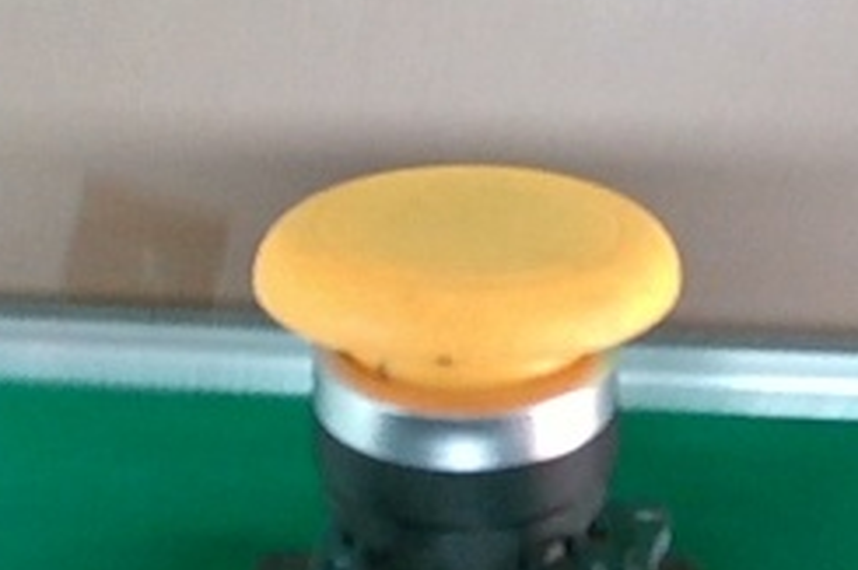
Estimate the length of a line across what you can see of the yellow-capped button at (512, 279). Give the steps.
True size ≈ 3.9 cm
Edge pixels: (253, 279), (677, 279)
Size in pixels = 677 − 253 = 424 px
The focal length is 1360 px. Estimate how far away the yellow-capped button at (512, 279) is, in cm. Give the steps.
Depth = focal length × true size / size in pixels = 1360 × 3.9 / 424 = 12.5 cm
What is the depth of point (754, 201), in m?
0.256
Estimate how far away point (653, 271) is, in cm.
12.6
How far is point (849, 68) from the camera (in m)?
0.252
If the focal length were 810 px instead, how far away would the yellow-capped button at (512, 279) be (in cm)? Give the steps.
Depth = focal length × true size / size in pixels = 810 × 3.9 / 424 = 7.5 cm
